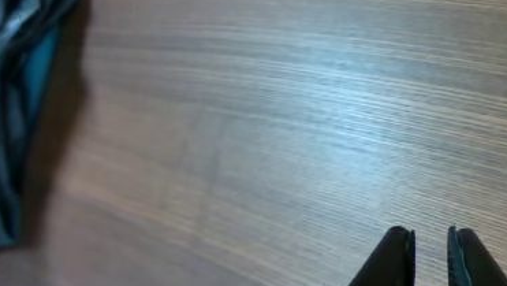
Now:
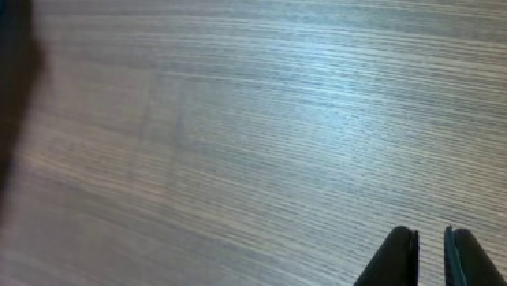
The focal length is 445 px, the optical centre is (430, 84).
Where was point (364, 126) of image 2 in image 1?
[393, 173]
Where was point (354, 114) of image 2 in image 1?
[385, 161]
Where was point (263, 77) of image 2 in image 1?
[298, 118]
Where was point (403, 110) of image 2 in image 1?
[432, 160]
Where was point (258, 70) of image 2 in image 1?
[295, 112]
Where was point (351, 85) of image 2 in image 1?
[383, 133]
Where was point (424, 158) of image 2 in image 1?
[450, 208]
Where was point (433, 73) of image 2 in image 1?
[464, 126]
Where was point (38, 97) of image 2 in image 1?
[84, 123]
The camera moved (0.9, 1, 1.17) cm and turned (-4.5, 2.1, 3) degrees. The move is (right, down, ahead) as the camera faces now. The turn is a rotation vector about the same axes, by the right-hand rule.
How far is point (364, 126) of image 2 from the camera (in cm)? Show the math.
Match in image 1: (393, 173)
Lens distortion: small
Without the rotation = (393, 173) rotated by (4.5, -2.1, -3) degrees = (381, 140)
Disparity in x = 381 − 364 = 17 px
Pixels from centre = 381 − 430 = -49 px
Depth = (focal length × move right − pixels from centre × move ahead) ÷ disparity = (445 × 0.9 − (-49) × 1.17) ÷ 17 = (400.5 − (-57.33)) ÷ 17 = 457.83 ÷ 17 = 26.9 cm
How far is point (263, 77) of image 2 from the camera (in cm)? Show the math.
Match in image 1: (298, 118)
Lens distortion: small
Without the rotation = (298, 118) rotated by (4.5, -2.1, -3) degrees = (282, 91)
Disparity in x = 282 − 263 = 19 px
Pixels from centre = 282 − 430 = -148 px
Depth = (focal length × move right − pixels from centre × move ahead) ÷ disparity = (445 × 0.9 − (-148) × 1.17) ÷ 19 = (400.5 − (-173.16)) ÷ 19 = 573.66 ÷ 19 = 30.2 cm
